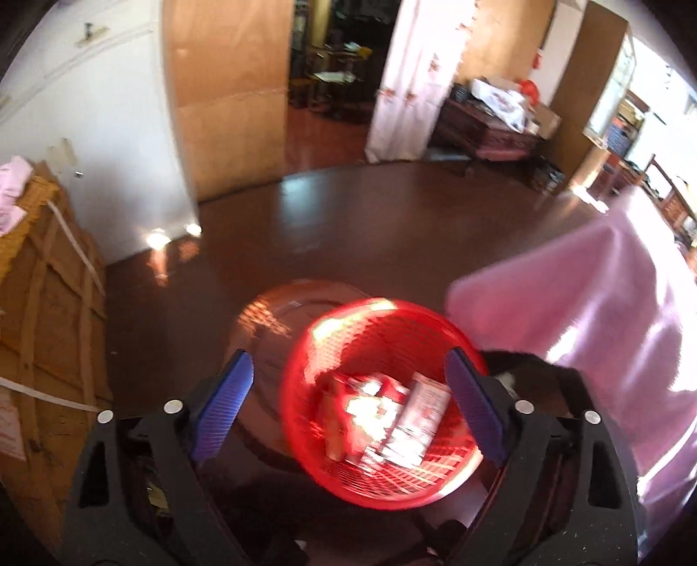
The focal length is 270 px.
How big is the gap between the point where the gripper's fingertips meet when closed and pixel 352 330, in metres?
0.154

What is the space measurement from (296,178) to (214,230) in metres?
0.558

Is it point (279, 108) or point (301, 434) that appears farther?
point (279, 108)

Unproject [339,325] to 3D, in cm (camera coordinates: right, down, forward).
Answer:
(-1.0, 4.7, 26.4)

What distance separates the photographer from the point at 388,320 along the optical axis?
0.937ft

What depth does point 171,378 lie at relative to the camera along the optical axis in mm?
655

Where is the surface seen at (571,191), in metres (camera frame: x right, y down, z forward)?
(2.391, -0.940, 2.033)

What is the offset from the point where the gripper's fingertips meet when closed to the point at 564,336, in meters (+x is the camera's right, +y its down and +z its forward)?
(0.160, 0.008, 0.018)

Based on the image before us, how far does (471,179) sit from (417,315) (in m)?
1.720

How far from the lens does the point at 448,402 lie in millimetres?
268

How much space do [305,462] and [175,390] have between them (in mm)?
707

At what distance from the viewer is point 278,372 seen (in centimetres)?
37.7

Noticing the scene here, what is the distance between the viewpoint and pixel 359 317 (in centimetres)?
27.0

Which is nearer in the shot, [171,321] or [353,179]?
[171,321]

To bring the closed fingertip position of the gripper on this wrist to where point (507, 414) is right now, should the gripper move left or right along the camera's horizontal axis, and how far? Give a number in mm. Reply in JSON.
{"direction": "right", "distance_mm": 49}

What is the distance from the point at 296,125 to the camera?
1.972 m

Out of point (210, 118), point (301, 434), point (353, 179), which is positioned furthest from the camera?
point (353, 179)

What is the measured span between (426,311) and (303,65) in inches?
132.13

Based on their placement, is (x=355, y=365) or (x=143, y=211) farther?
(x=143, y=211)

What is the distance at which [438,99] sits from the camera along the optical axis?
4.568ft

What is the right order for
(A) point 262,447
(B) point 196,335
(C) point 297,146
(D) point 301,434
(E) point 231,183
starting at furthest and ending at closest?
(C) point 297,146 > (E) point 231,183 > (B) point 196,335 > (A) point 262,447 > (D) point 301,434

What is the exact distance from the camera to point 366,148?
1.617 m

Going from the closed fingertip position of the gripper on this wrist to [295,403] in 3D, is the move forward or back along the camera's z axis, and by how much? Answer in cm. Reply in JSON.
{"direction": "forward", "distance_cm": 8.5}

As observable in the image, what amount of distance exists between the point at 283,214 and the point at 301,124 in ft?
4.290

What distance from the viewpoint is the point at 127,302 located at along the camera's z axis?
0.752 metres

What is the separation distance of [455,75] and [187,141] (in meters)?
1.673

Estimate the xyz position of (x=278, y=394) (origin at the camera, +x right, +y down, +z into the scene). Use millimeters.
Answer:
(-104, 169, 357)
